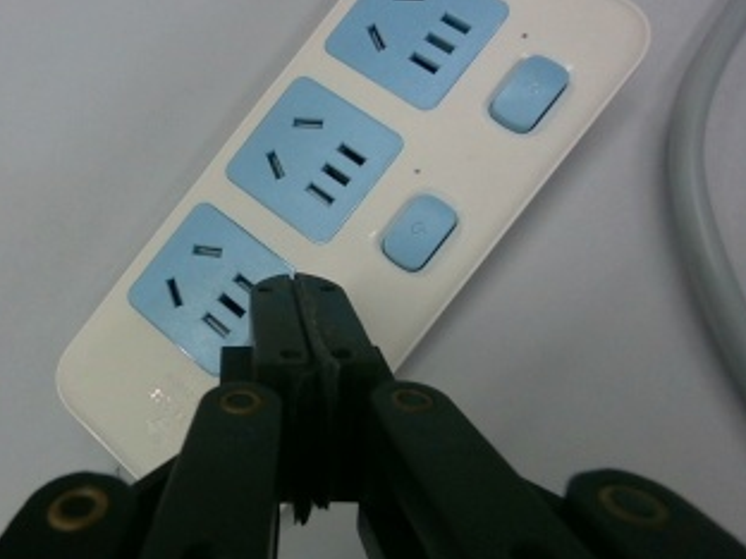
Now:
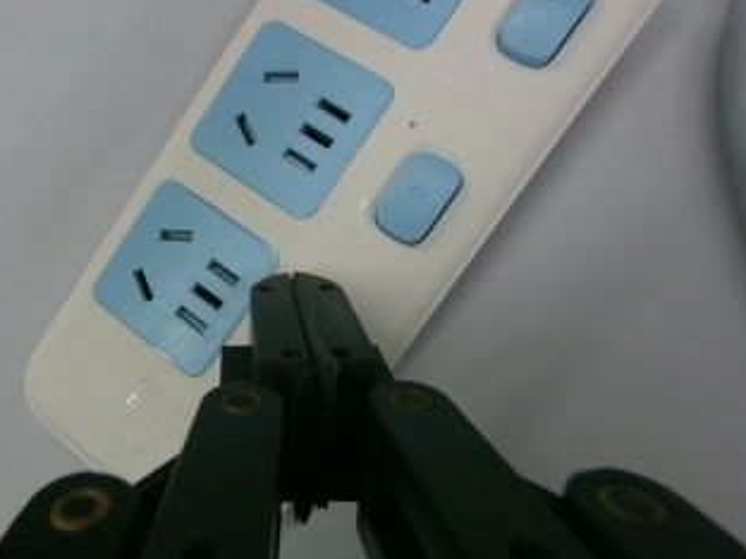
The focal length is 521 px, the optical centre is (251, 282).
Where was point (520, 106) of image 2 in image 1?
[506, 162]
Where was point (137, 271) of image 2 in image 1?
[169, 279]
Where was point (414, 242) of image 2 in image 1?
[415, 269]
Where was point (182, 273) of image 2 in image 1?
[211, 284]
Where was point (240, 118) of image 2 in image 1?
[270, 155]
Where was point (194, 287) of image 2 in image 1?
[221, 297]
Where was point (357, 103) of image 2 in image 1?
[371, 150]
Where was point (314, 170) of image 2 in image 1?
[332, 203]
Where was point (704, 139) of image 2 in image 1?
[655, 203]
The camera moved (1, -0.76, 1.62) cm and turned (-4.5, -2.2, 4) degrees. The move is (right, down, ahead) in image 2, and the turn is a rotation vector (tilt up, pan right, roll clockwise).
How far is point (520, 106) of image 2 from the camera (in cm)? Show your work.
In image 1: (506, 162)
Lens distortion: small
Corrected for the turn = (506, 162) rotated by (4.5, 2.2, -4) degrees = (527, 96)
Disparity in y = 96 - 106 = -10 px
Pixels from centre = 96 - 282 = -186 px
Depth = (focal length * move down - pixels from centre * move ahead) / disparity = (521 * (-0.76) - (-186) * 1.62) / (-10) = (-395.96 - (-301.32)) / (-10) = -94.64 / (-10) = 9.5 cm
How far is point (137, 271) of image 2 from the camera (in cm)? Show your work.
In image 1: (169, 279)
Lens distortion: small
Corrected for the turn = (169, 279) rotated by (4.5, 2.2, -4) degrees = (188, 243)
Disparity in x = 188 - 137 = 51 px
Pixels from centre = 188 - 251 = -63 px
Depth = (focal length * move right - pixels from centre * move ahead) / disparity = (521 * 1 - (-63) * 1.62) / 51 = (521 - (-102.06)) / 51 = 623.06 / 51 = 12.2 cm
